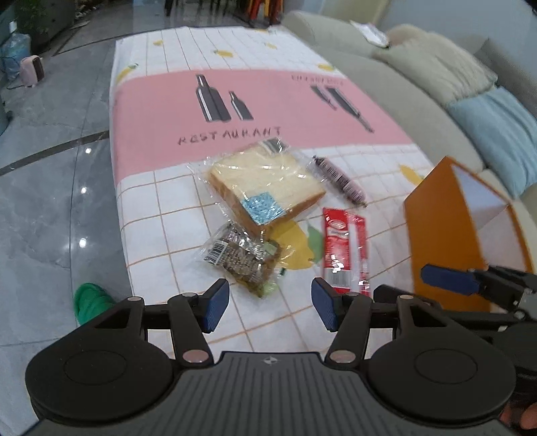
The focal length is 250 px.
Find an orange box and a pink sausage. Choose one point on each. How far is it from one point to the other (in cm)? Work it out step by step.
Orange box: at (440, 241), depth: about 26.1 cm
Pink sausage: at (339, 179), depth: about 33.3 cm
Offset in the image plane: about 14.4 cm
Depth offset = 33.3 - 26.1 = 7.2 cm
Straight-line distance = sqrt(offset in the image plane^2 + depth offset^2) = sqrt(14.4^2 + 7.2^2) = 16.1 cm
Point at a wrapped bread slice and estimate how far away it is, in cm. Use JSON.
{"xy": [265, 188], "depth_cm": 27.2}
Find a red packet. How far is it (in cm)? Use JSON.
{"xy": [344, 250], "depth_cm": 28.3}
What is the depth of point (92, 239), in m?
0.603
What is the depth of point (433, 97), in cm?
74.1
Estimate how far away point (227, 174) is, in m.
0.269
